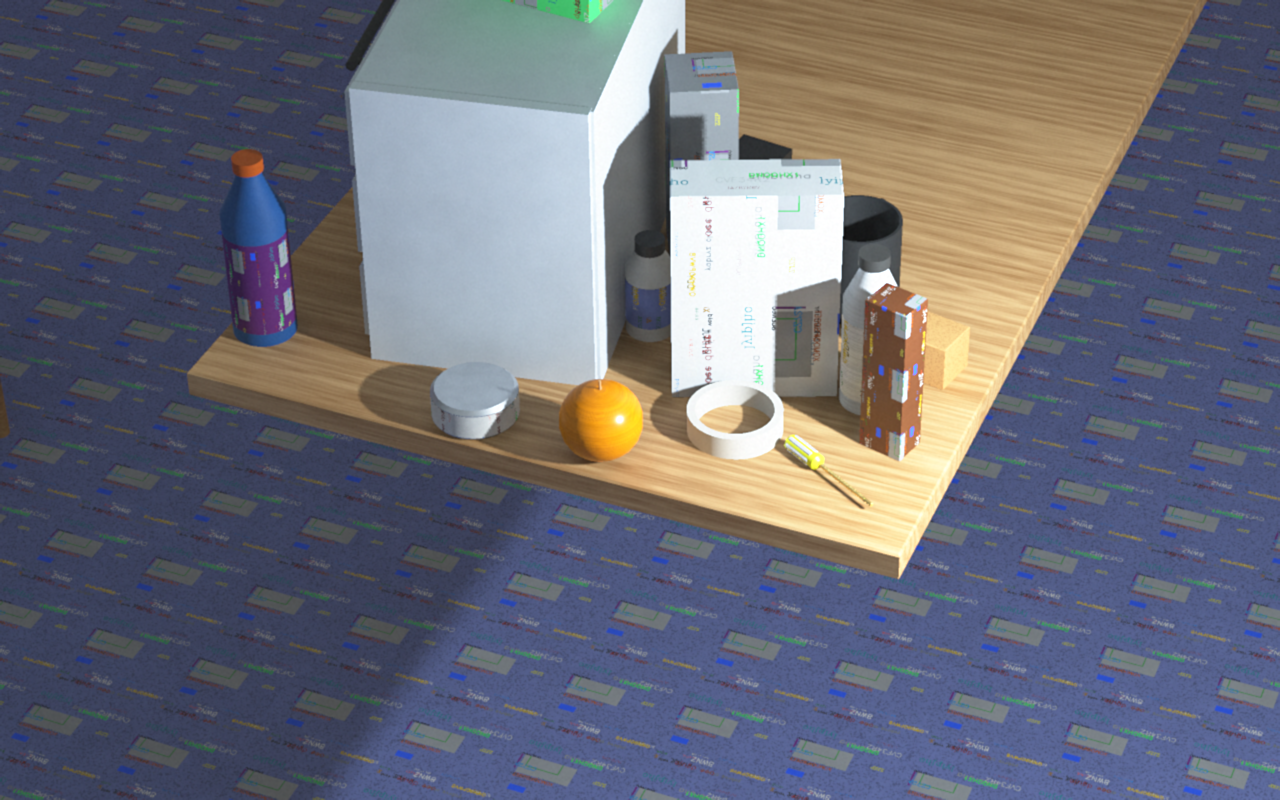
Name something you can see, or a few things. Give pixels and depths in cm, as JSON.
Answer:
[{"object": "screwdriver", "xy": [816, 461], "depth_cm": 280.7}]

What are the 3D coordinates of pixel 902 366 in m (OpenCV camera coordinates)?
(0.241, -0.031, 2.757)

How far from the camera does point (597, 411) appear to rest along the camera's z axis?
2.783m

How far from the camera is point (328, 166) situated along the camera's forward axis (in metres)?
4.923

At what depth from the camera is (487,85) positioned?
2.774m

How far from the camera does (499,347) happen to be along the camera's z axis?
2918 mm

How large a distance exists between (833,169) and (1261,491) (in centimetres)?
163.2

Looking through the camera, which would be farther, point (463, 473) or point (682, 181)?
point (463, 473)

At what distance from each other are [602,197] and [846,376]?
29.0 centimetres

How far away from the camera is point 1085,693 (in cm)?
391.2

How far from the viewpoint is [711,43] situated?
3.430 meters

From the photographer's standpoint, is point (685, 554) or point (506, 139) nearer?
point (506, 139)

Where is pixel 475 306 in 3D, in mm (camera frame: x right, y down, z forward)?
(-159, -90, 2894)

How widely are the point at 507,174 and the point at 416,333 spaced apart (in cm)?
22.3

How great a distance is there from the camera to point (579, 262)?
2834mm

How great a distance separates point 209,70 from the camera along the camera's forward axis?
5.166m

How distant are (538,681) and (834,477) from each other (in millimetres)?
1228

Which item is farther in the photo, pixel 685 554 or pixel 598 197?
pixel 685 554
